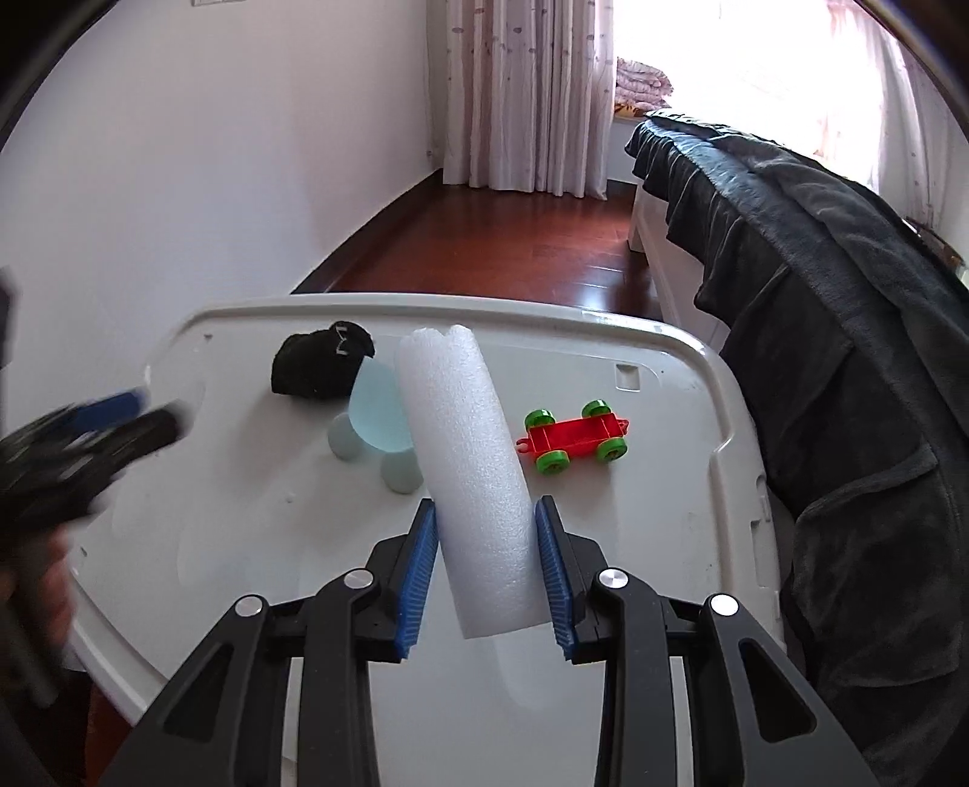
1. Find the white foam tube. Give the pixel, then the depth in inches.
(470, 461), 4.8 inches
2. Depth to the tabletop located at (667, 515), please. (in inches) Number only.
8.3
3. Where along the depth axis is the red toy cart, counting from the camera in inches? Number only.
8.9
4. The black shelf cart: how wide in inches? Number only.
Not in view
